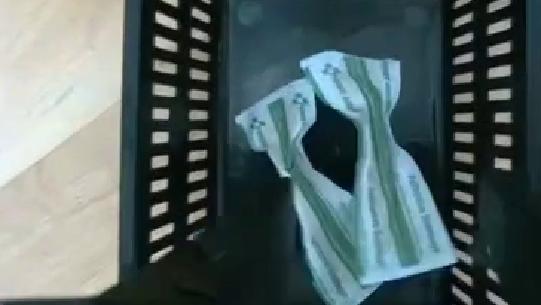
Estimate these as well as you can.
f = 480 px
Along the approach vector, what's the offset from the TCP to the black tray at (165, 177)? 1.1 inches.
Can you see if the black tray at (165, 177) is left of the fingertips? Yes.
